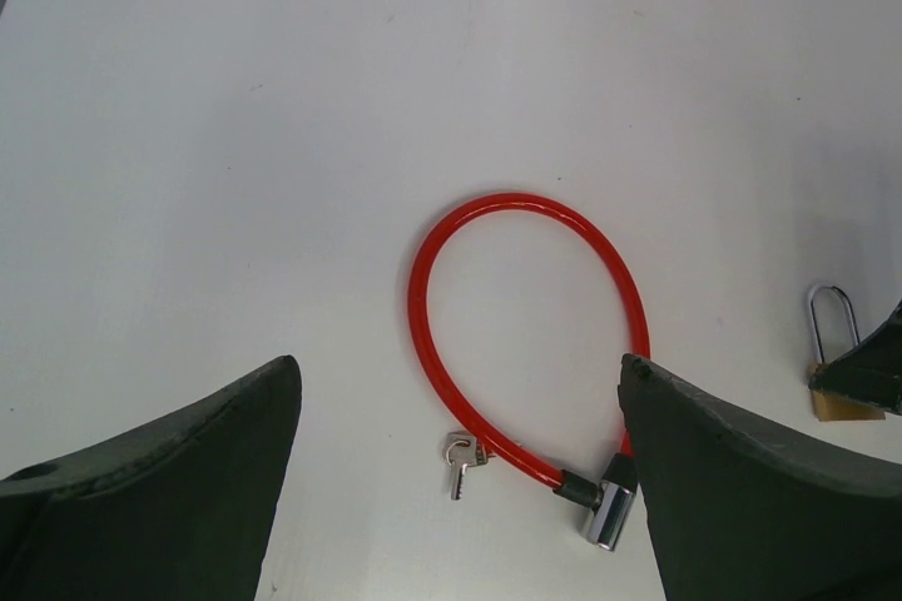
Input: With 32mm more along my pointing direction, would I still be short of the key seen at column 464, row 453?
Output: yep
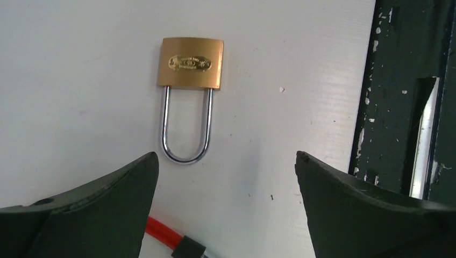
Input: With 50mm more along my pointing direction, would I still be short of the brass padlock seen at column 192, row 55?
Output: yep
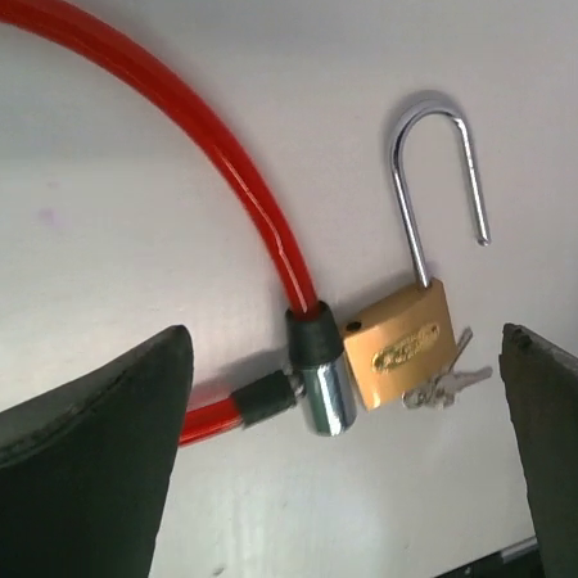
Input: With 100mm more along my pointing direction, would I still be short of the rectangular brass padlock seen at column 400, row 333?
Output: nope
